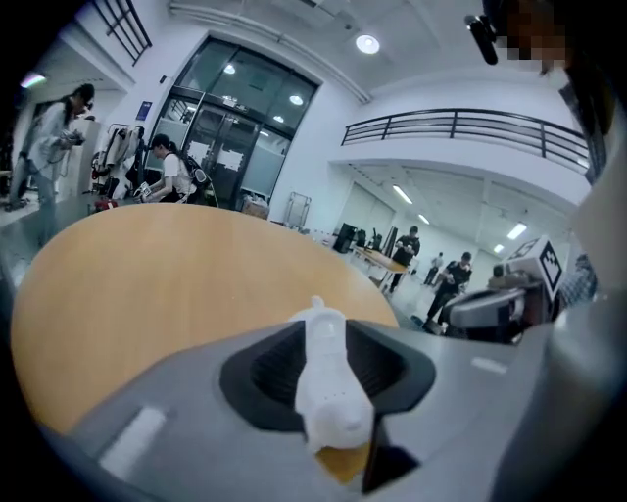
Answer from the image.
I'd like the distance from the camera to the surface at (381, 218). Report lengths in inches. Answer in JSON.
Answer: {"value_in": 202.4}
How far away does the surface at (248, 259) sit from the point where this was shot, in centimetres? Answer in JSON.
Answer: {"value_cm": 36.6}
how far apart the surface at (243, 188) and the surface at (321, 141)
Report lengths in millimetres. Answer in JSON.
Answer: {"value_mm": 2189}
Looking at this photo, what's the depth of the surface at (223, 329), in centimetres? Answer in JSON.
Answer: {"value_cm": 17.1}
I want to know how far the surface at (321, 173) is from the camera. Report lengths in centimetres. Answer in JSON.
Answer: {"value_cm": 348.8}
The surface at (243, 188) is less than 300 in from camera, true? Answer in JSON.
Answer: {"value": true}
